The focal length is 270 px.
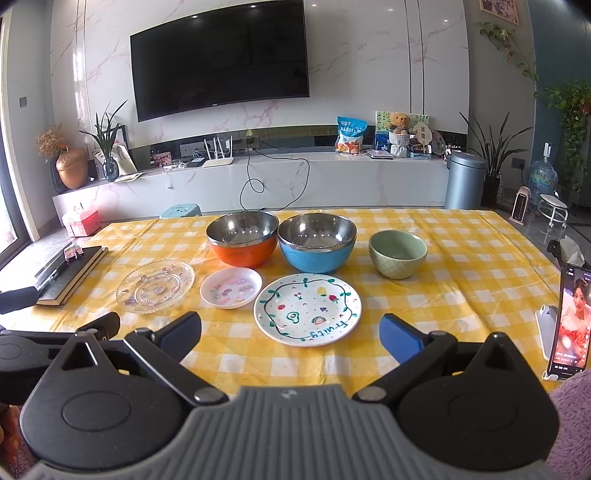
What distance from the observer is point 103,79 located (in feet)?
4.589

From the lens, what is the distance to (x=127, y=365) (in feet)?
0.248

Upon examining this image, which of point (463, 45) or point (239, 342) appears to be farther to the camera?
point (463, 45)

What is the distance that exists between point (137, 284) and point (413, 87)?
1.812 m

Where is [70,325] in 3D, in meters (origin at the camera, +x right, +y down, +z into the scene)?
(-0.360, 0.125, 0.334)

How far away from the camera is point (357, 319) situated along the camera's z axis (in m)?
0.322

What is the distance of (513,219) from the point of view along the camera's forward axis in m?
1.350

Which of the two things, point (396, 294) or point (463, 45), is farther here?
point (463, 45)

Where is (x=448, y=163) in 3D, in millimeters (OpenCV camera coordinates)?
(924, -500, 1380)

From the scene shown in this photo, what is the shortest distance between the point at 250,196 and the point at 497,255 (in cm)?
137.1

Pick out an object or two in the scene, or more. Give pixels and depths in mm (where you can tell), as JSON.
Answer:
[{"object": "yellow checked tablecloth", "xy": [461, 258], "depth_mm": 434}, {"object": "small green bowl", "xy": [398, 253]}, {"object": "blue steel bowl", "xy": [317, 242]}, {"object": "grey bin", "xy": [463, 181], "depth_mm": 1295}, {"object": "painted white plate", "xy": [307, 309], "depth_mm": 356}, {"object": "orange steel bowl", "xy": [242, 238]}]

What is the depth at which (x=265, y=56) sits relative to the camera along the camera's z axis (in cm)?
131.0

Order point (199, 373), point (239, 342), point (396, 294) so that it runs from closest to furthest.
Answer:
point (199, 373)
point (239, 342)
point (396, 294)

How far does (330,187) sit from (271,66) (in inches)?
31.66

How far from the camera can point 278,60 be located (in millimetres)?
1323

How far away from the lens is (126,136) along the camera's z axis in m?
1.651

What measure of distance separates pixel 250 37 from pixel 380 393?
174.9 centimetres

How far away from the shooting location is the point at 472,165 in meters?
1.221
